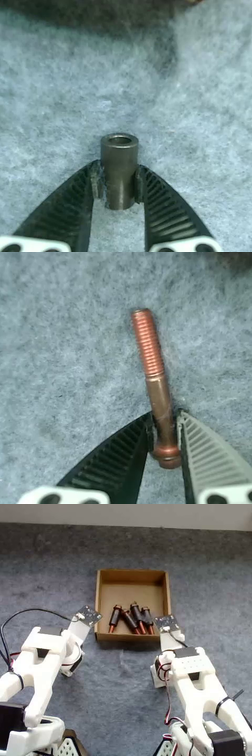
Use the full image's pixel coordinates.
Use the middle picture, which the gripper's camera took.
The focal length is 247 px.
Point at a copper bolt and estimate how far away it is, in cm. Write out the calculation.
Pixel: (156, 389)
Endpoints: (143, 309), (168, 468)
Apparent span = √((168 - 143)² + (468 - 309)²) = 161 px
Real span ≈ 7.6 cm
Distance = focal length · real span / apparent span = 247 · 7.6 / 161 = 11.7 cm
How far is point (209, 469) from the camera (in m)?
0.087
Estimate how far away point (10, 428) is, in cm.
13.6
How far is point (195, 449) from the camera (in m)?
0.097
